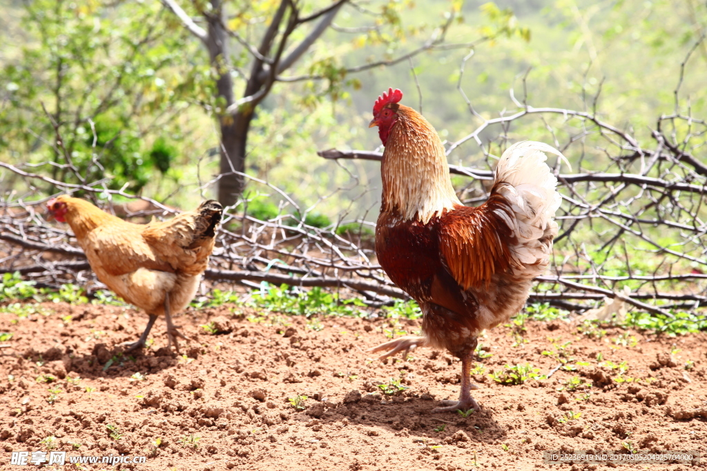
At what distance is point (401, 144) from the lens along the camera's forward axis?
3.46 m

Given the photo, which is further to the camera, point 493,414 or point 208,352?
point 208,352

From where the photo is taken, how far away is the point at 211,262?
5.90 m

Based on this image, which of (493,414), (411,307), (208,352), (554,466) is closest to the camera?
(554,466)

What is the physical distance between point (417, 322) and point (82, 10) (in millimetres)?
8468

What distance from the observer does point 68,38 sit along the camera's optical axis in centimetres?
1089

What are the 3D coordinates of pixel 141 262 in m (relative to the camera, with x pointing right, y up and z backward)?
(-1.72, -0.22, -4.29)

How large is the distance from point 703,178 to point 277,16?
19.1 feet

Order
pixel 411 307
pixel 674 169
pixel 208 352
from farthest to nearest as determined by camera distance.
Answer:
pixel 674 169
pixel 411 307
pixel 208 352

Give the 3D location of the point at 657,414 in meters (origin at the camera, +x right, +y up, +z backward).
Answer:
(1.84, -1.09, -3.20)

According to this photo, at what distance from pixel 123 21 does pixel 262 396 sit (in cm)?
1304

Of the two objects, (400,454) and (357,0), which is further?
(357,0)

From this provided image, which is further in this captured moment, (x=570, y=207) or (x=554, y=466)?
(x=570, y=207)

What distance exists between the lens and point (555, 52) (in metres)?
22.0

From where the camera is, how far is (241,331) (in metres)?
4.48

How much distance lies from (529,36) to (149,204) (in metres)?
6.55

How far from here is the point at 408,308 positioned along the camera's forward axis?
5016mm

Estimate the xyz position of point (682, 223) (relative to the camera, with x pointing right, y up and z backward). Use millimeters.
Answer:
(3488, 124, -5602)

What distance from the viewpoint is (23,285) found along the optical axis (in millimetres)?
5879

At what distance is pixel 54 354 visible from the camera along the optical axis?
4.16m

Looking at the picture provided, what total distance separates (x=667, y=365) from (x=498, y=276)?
1672mm

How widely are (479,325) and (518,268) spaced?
42 cm

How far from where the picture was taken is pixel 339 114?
20844 millimetres
